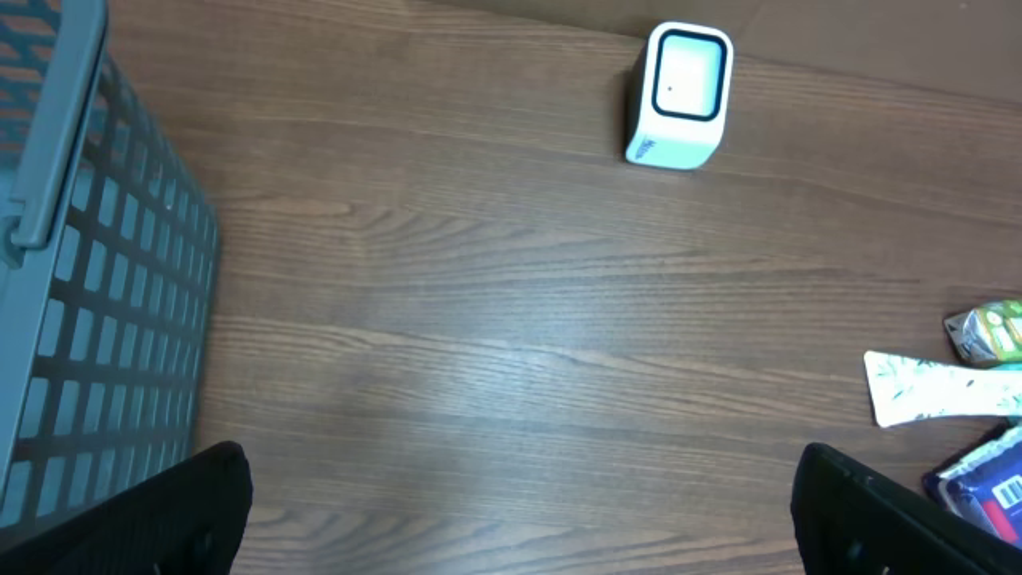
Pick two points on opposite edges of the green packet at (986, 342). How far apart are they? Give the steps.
Physical size ≈ 6.4 cm
Edge pixels: (981, 305), (990, 367)
Size in the image = √((990 − 981)² + (367 − 305)²) = 63 px
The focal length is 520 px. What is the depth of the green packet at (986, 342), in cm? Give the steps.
Depth = focal length × physical size ÷ size in the image = 520 × 6.4 ÷ 63 = 52.8 cm
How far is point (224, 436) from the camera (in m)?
0.455
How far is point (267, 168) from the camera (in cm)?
51.3
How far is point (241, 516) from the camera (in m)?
0.095
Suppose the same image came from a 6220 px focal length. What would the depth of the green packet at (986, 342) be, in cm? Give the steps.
Depth = focal length × physical size ÷ size in the image = 6220 × 6.4 ÷ 63 = 631.9 cm
